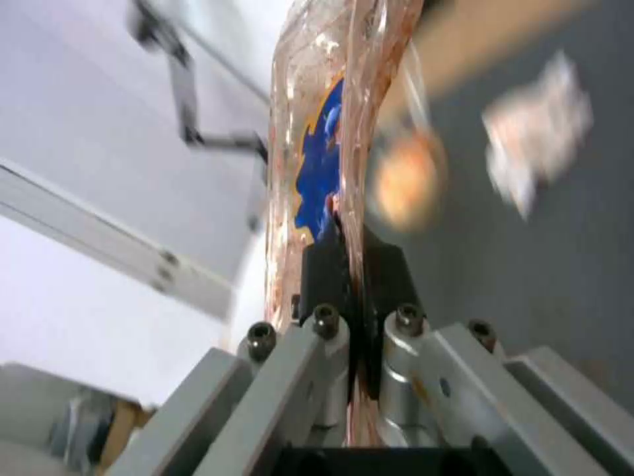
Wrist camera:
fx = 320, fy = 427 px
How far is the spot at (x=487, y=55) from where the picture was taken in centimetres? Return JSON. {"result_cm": 44.4}
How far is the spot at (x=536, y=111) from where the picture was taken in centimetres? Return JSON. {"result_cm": 34.7}
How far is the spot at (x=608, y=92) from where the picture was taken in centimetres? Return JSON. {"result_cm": 29.5}
